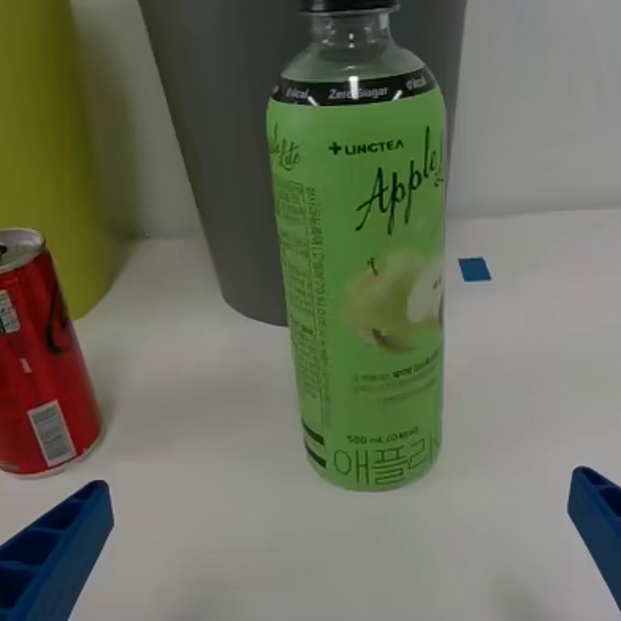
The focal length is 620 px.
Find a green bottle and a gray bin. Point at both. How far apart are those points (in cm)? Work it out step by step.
Green bottle: at (355, 140), depth ≈ 18.9 cm
Gray bin: at (217, 2), depth ≈ 28.6 cm
Gap across the image ≈ 11.0 cm
Depth gap = 28.6 − 18.9 = 9.7 cm
Straight-line distance = √(gap across the image² + depth gap²) = √(11.0² + 9.7²) = 14.7 cm
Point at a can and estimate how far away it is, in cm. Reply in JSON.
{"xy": [26, 379], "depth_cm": 26.3}
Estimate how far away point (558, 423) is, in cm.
29.8
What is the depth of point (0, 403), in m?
0.263
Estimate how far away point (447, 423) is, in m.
0.305
